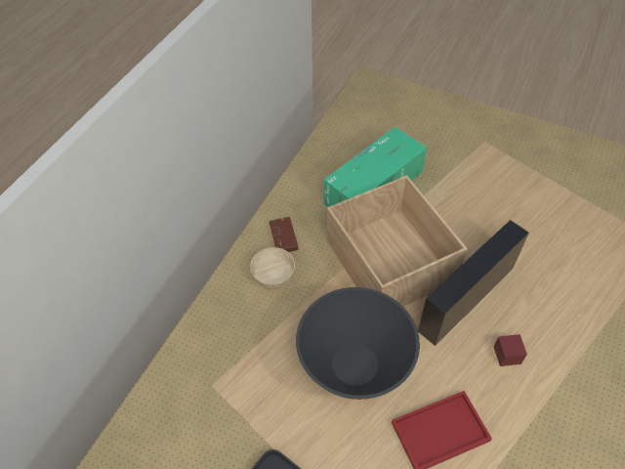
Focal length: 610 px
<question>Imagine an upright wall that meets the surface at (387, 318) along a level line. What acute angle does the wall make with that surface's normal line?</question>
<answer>60°</answer>
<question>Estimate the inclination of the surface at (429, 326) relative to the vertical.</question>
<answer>0°</answer>
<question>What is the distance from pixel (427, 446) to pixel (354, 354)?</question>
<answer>6.6 in</answer>
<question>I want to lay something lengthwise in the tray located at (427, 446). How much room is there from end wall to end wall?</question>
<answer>4.2 in</answer>
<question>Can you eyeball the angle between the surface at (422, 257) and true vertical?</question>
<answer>90°</answer>
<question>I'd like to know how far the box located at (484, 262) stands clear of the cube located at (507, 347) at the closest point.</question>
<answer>2.4 in</answer>
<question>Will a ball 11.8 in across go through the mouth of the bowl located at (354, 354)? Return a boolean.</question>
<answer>False</answer>
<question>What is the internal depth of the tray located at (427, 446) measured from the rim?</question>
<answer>0.3 in</answer>
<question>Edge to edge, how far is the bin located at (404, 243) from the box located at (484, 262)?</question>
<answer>0.6 in</answer>
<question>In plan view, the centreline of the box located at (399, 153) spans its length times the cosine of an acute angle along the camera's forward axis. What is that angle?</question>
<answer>47°</answer>
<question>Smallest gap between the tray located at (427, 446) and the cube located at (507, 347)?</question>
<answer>2.9 in</answer>
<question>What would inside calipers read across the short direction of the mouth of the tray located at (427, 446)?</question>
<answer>2.6 in</answer>
